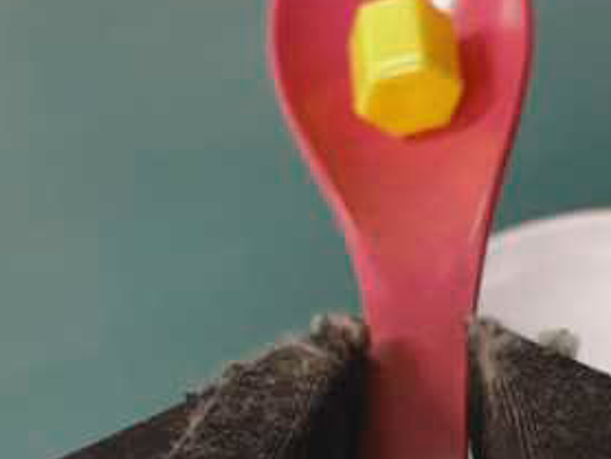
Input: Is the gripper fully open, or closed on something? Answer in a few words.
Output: Closed on a handle
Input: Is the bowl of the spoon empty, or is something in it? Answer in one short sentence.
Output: It isn't empty; a small yellow block is resting in it.
Input: Estimate depth: the spot at pixel 205,280. (in cm)
Output: 48.3 centimetres
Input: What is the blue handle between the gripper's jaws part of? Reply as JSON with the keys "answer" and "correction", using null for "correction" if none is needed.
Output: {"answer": "a spoon", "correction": "The handle is pinkish red, not blue."}
Input: Judge whether the light block at 403,62 lies more than 10 centimetres away from the camera. True or false?
Output: true
Input: Let me know the depth of the spot at pixel 174,95. (in cm)
Output: 53.2 centimetres
Input: Which is nearer to us in this shot, the spot at pixel 196,12 or the spot at pixel 431,315?
Output: the spot at pixel 431,315
